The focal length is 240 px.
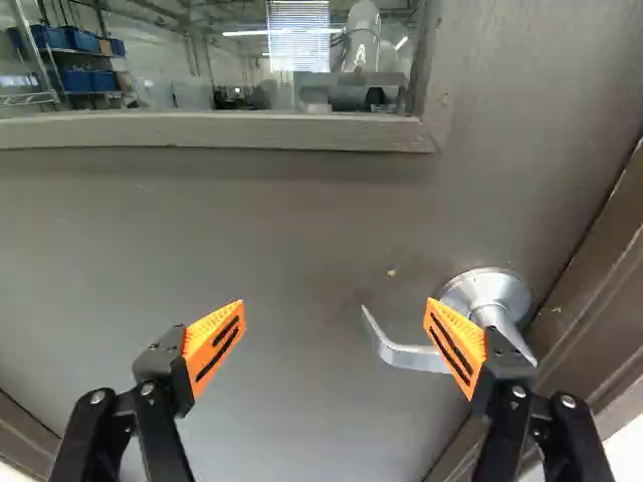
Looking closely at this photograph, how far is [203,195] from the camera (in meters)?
0.208

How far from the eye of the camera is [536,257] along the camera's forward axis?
0.213 m

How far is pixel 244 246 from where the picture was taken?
23.1 centimetres

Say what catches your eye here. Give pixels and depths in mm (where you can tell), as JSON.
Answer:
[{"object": "bins", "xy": [81, 81]}, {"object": "handle", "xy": [412, 356], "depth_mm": 192}]

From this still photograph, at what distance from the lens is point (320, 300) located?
258 millimetres

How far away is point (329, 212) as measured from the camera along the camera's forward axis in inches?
8.16

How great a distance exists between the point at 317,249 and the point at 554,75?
0.688 feet

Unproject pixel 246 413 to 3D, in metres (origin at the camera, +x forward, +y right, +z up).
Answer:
(0.397, -0.141, -0.273)

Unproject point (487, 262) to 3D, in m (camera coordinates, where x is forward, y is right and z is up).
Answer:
(0.219, 0.146, -0.011)

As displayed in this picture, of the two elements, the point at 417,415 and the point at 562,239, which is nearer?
the point at 562,239

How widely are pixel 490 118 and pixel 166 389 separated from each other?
248 mm

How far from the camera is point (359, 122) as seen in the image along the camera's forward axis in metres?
0.165

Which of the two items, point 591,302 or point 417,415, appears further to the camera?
point 417,415

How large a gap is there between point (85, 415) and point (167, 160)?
18.0 centimetres

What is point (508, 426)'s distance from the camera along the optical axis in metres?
0.089

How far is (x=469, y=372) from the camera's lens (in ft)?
0.405

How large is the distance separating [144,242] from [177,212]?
0.188 feet

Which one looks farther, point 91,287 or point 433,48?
point 91,287
